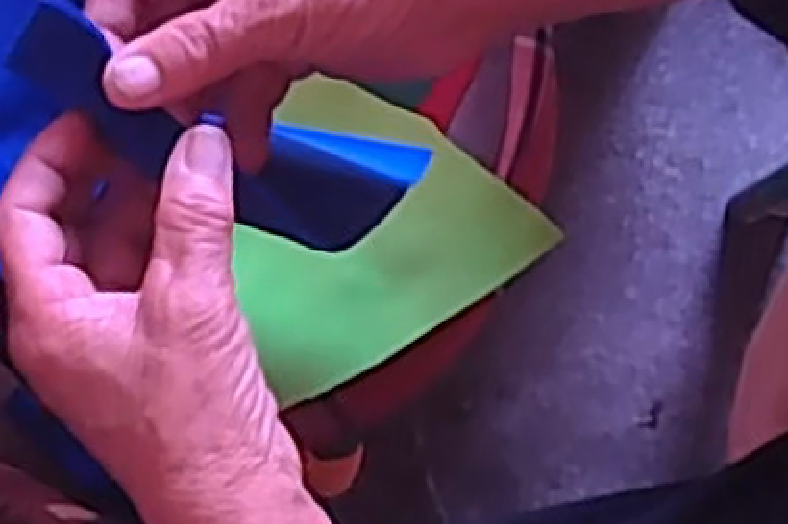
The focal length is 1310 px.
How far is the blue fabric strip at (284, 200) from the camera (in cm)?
41.8
